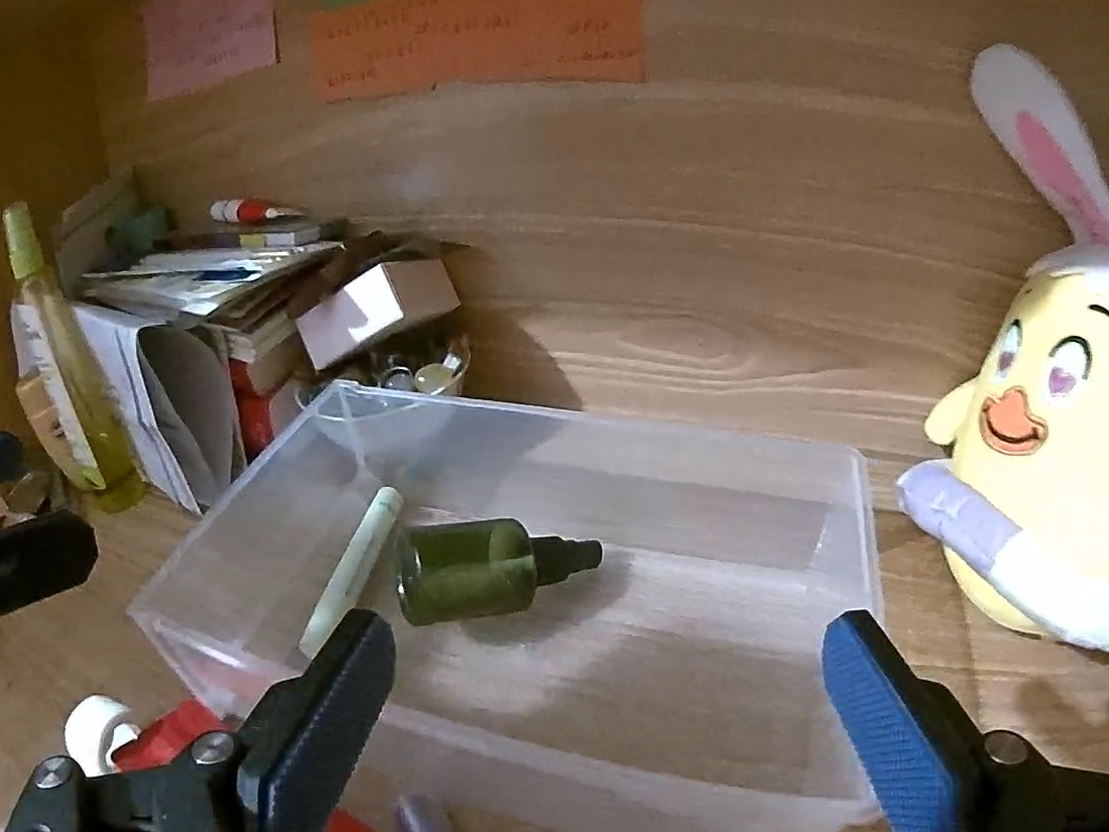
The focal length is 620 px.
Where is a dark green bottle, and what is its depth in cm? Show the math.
Location: (473, 569)
Endpoints: (495, 520), (504, 613)
Size in pixels = √((504 - 495)² + (613 - 520)²) = 93 px
Real size ≈ 4.0 cm
Depth = focal length × real size / size in pixels = 620 × 4.0 / 93 = 26.7 cm
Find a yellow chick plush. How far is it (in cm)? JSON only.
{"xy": [1089, 437], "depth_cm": 18.5}
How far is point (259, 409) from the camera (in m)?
0.338
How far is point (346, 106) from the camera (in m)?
0.321
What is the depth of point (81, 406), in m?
0.294
